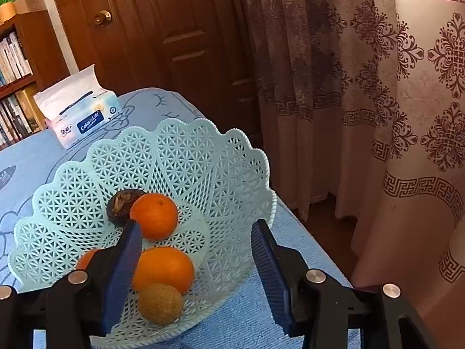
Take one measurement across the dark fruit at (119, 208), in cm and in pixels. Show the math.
Physical span ≈ 3.5 cm
Edges: (111, 221), (132, 188)
Span in pixels = sqrt((132 - 111)^2 + (221 - 188)^2) = 39 px
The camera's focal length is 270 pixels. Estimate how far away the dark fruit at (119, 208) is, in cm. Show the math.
Distance = focal length * physical span / span in pixels = 270 * 3.5 / 39 = 24.2 cm
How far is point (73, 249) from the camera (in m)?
0.21
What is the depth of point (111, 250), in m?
0.09
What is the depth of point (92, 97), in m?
0.42
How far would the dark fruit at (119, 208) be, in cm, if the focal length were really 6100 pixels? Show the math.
Distance = focal length * physical span / span in pixels = 6100 * 3.5 / 39 = 547.4 cm
